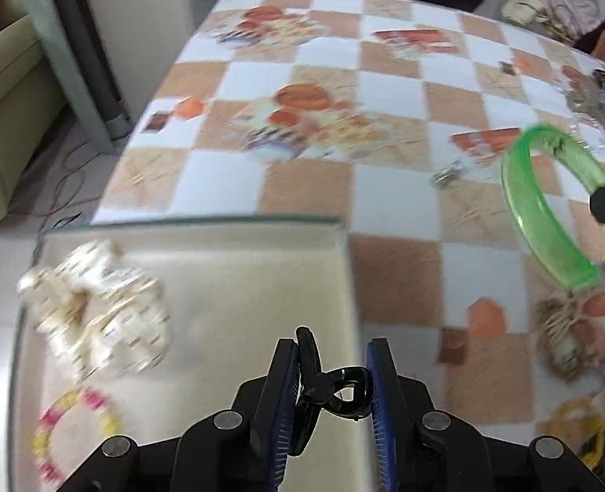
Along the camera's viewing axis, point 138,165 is 0.29 m out.
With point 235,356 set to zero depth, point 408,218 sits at 0.05 m.
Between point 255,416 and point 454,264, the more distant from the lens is point 454,264.
